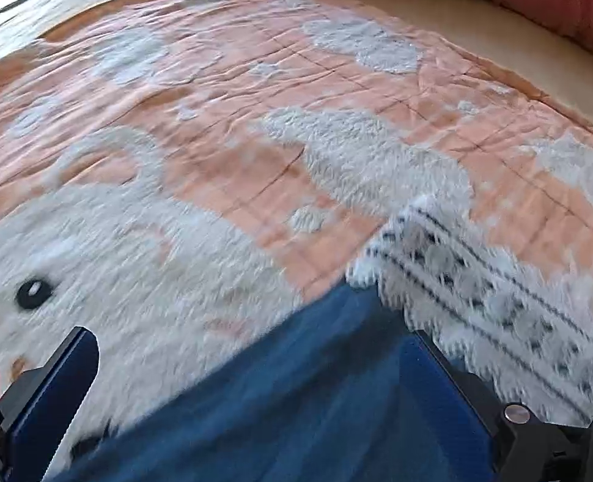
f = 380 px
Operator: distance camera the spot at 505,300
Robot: 16.0 cm
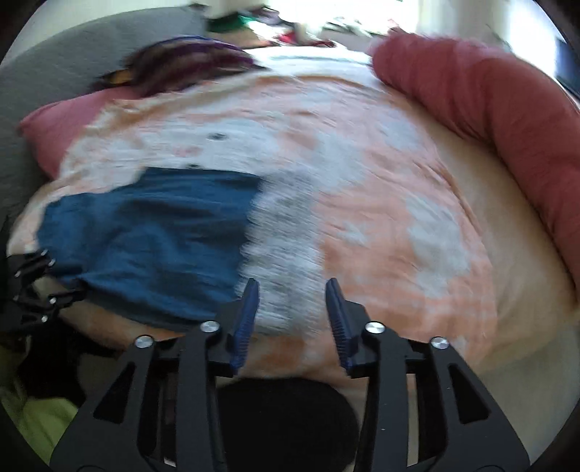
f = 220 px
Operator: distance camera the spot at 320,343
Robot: 16.7 cm
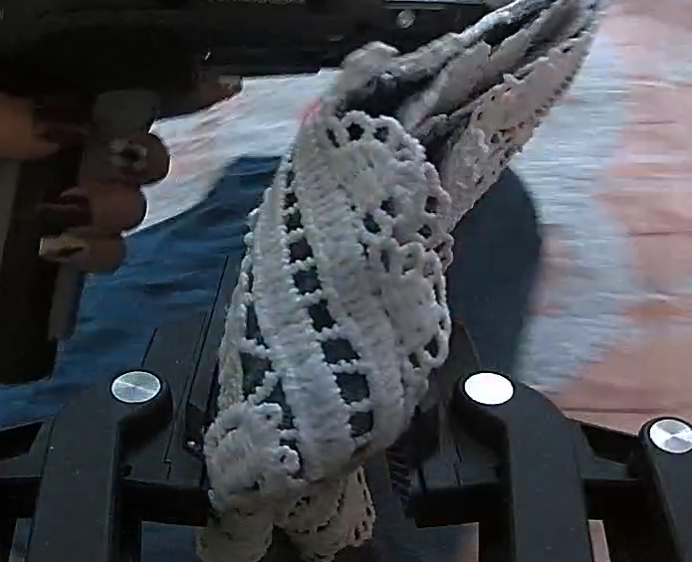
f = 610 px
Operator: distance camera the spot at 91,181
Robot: 16.5 cm
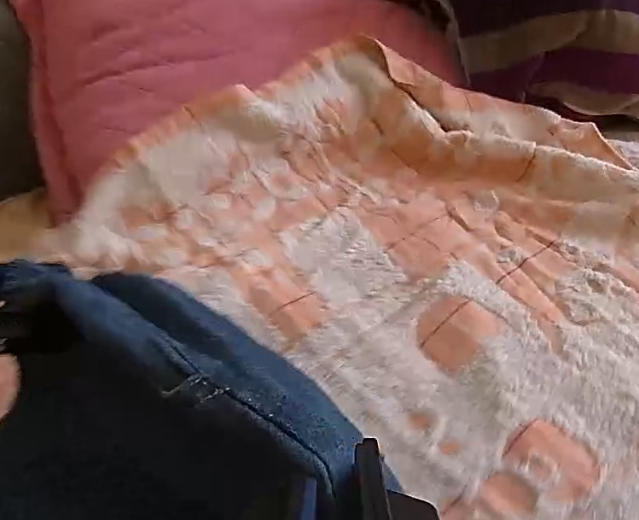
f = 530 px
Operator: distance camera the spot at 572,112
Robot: 51.2 cm
